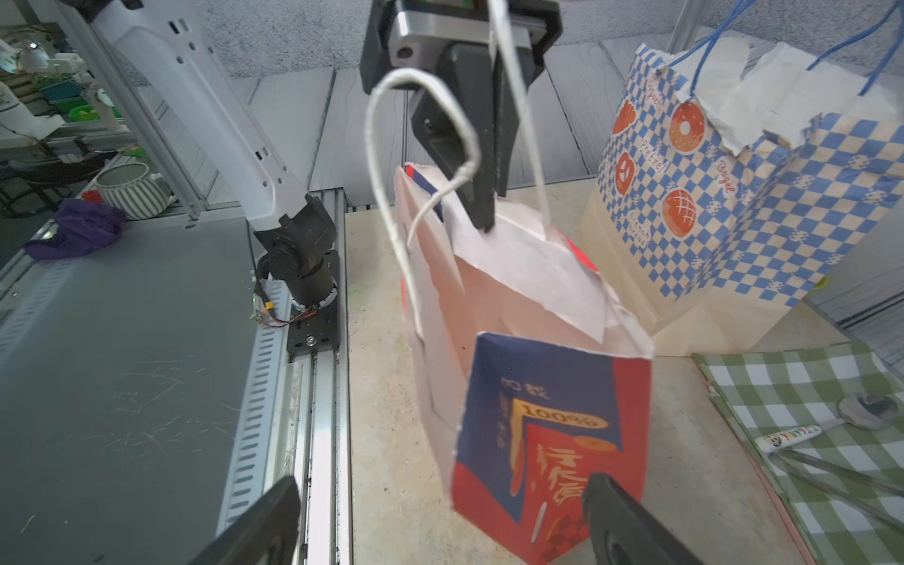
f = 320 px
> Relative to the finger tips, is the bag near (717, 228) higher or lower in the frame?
Higher.
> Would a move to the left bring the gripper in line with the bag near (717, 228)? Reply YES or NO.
NO.
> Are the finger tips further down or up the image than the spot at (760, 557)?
Up.
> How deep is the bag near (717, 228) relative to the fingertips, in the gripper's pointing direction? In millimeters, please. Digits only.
223
